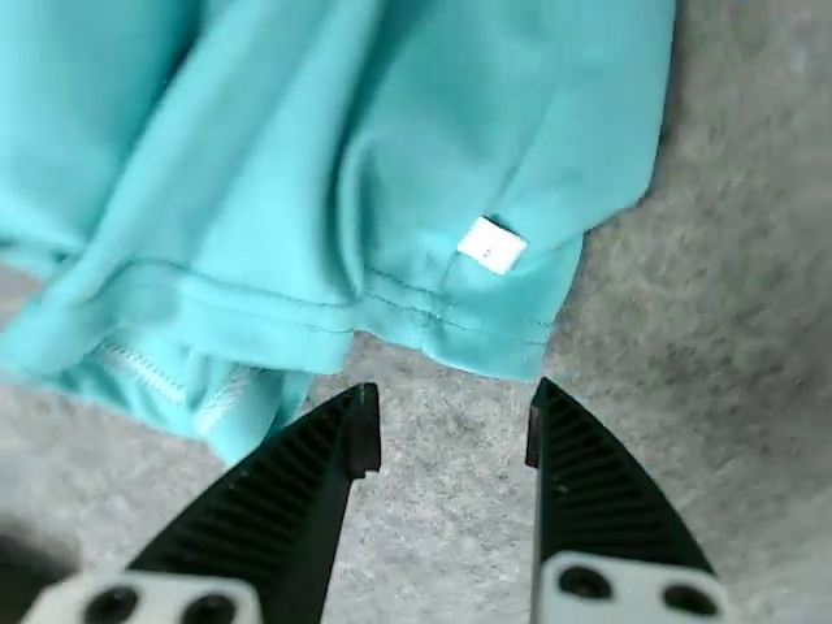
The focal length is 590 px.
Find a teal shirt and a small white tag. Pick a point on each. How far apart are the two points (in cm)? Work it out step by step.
Teal shirt: at (325, 156), depth ≈ 14.4 cm
Small white tag: at (490, 246), depth ≈ 16.6 cm
Gap across the image ≈ 4.8 cm
Depth gap = 16.6 - 14.4 = 2.2 cm
Total distance = sqrt(gap across the image^2 + depth gap^2) = sqrt(4.8^2 + 2.2^2) = 5.3 cm
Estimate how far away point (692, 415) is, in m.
0.190
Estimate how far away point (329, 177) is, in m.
0.147
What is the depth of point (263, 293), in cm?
15.5
